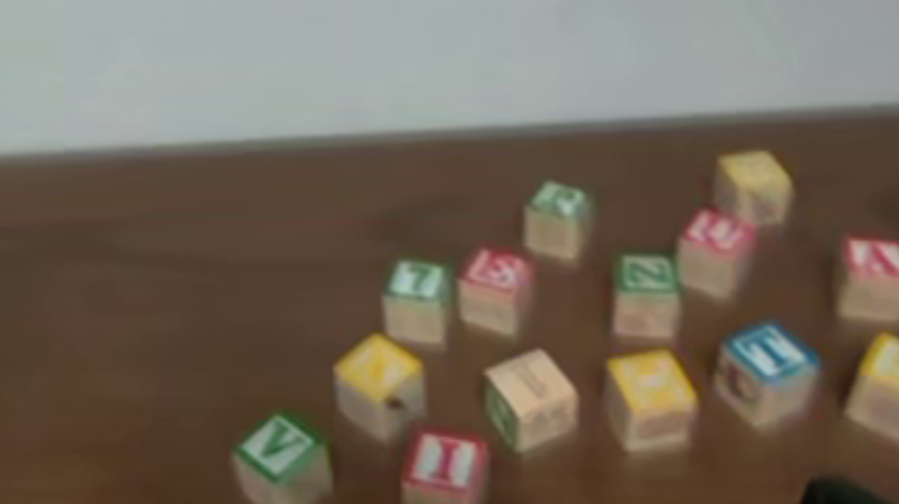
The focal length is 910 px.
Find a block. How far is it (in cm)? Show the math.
Position in the image: (281, 455)
Endpoints: (249, 433), (317, 500)
Span in the image = sqrt((317 - 249)^2 + (500 - 433)^2) = 95 px
Real span: about 4.2 cm
Depth = focal length * real span / span in the image = 910 * 4.2 / 95 = 40.2 cm
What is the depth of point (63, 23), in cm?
59.9
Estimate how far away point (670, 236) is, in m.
0.522
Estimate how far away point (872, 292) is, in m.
0.445
